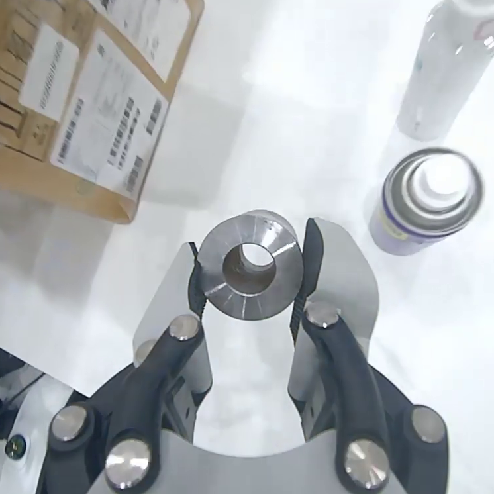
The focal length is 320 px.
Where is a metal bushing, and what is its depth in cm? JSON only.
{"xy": [272, 244], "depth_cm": 11.2}
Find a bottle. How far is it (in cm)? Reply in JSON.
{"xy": [453, 59], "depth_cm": 15.4}
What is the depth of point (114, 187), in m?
0.28
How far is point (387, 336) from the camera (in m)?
0.24
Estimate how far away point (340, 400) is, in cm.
7.3
